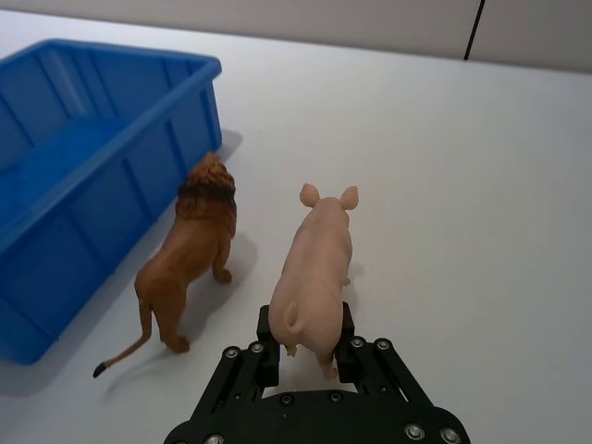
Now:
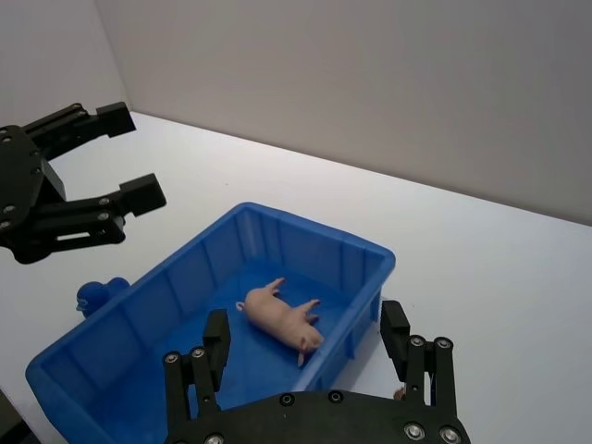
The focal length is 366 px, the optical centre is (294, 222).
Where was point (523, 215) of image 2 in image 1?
[371, 53]
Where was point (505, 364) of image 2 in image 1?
[346, 163]
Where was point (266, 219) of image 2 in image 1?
[78, 55]
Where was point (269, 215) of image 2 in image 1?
[80, 49]
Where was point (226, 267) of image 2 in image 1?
[41, 123]
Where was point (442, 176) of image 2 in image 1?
[294, 27]
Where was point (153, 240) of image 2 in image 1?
out of view
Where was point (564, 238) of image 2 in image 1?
[407, 65]
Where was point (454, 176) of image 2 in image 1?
[306, 24]
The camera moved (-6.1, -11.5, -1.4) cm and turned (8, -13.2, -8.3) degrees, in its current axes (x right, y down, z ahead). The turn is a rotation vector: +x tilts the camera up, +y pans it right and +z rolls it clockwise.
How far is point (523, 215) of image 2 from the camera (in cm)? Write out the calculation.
Same point in image 1: (371, 53)
Lens distortion: small
Corrected for the turn = (371, 53) rotated by (-8, 13.2, 8.3) degrees = (480, 119)
Shift in y = 119 - 215 = -96 px
Pixels from centre = 119 - 222 = -103 px
Depth = (focal length * move down - pixels from centre * move ahead) / shift = (366 * (-11.5) - (-103) * (-1.4)) / (-96) = (-4209 - 144.2) / (-96) = -4353.2 / (-96) = 45.3 cm
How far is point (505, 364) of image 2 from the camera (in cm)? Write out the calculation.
Same point in image 1: (346, 163)
Lens distortion: small
Corrected for the turn = (346, 163) rotated by (-8, 13.2, 8.3) degrees = (440, 227)
Shift in y = 227 - 364 = -137 px
Pixels from centre = 227 - 222 = 5 px
Depth = (focal length * move down - pixels from centre * move ahead) / shift = (366 * (-11.5) - 5 * (-1.4)) / (-137) = (-4209 - (-7)) / (-137) = -4202 / (-137) = 30.7 cm
